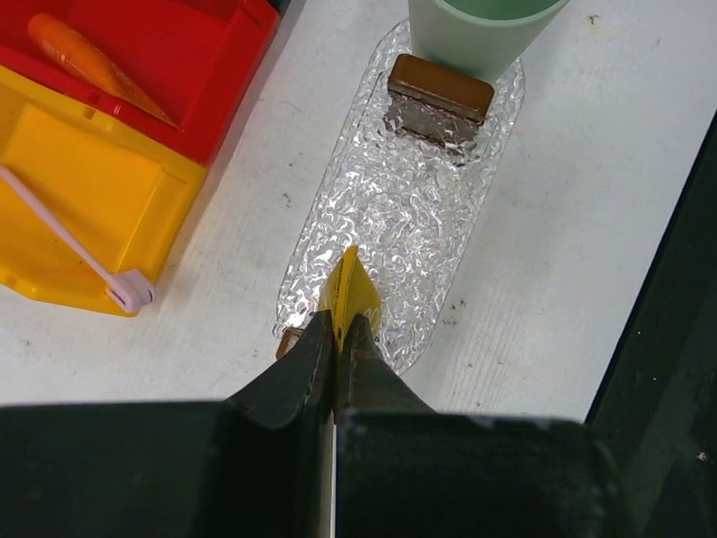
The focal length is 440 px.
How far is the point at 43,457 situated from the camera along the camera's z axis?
0.031 m

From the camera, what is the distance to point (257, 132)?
1.106 ft

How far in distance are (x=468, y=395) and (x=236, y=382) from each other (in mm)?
174

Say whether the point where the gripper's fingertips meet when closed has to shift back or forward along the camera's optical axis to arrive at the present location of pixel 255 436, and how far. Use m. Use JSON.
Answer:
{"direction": "back", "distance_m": 0.107}

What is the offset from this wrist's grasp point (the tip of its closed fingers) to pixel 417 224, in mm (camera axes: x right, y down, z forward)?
(50, -53, 175)

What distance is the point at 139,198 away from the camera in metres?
0.338

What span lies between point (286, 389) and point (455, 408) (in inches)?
10.49

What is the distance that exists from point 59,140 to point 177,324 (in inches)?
6.81

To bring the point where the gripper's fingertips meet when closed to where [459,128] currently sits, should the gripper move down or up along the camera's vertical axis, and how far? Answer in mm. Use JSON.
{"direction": "up", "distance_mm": 106}

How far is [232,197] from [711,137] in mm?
356

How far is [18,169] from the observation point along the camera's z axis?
34.4 centimetres

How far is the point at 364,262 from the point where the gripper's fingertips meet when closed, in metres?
0.180

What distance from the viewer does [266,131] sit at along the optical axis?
337 mm

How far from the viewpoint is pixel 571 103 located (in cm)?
32.2

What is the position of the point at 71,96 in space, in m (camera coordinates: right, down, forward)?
(-0.175, -0.109, 0.267)

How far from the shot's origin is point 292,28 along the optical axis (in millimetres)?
336

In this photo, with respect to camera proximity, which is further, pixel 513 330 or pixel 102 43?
pixel 102 43

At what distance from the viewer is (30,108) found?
34.3 centimetres

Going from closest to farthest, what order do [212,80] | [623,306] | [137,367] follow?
[212,80], [623,306], [137,367]

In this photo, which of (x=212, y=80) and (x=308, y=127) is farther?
(x=308, y=127)

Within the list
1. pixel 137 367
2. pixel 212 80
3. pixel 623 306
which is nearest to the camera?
pixel 212 80

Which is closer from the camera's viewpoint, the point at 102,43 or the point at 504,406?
the point at 504,406

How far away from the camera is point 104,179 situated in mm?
341

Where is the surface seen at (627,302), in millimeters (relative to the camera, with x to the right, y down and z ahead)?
(198, 20, 318)

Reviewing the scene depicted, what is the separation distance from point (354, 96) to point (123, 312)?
0.747 feet

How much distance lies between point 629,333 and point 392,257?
7.10 inches

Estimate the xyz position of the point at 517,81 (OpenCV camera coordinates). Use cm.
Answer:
(11.9, -14.2, 32.3)
